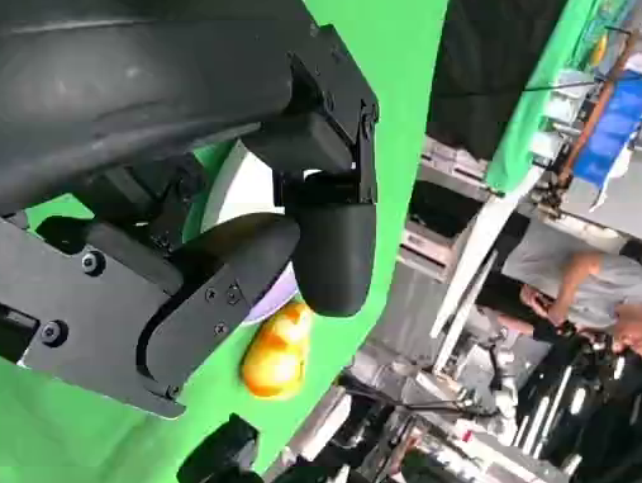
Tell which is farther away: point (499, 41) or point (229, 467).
Between point (499, 41) and point (229, 467), the one lying at greater depth is point (499, 41).
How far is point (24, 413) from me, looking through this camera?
The z-distance from the camera to point (24, 413) is 25.7 cm.
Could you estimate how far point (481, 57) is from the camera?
From where the picture was taken, point (481, 57) is about 98.7 cm away.
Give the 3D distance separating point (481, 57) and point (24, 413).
The distance from point (481, 57) to point (24, 413) is 98.0 cm.
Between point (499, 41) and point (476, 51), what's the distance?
The estimated distance from point (476, 51) to point (499, 41) is 4.8 cm.
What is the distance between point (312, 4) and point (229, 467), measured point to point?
Between point (312, 4) and point (229, 467), the distance is 29.6 cm.
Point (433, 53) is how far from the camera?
The z-distance from the camera to point (433, 53) is 55.8 cm.
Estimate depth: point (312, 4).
Point (312, 4) sits 32.0 cm from the camera.
